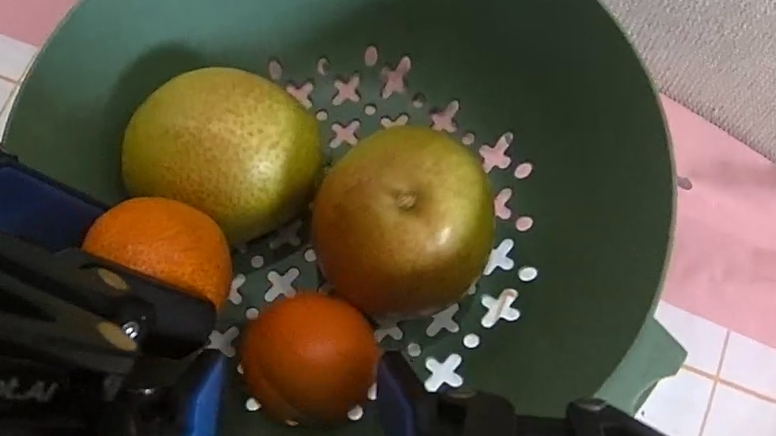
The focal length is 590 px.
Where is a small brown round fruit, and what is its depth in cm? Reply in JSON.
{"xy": [405, 211], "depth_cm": 15.7}
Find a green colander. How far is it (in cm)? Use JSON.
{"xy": [382, 8], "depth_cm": 22.2}
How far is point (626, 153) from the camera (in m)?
0.157
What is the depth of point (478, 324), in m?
0.202
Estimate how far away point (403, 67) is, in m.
0.239
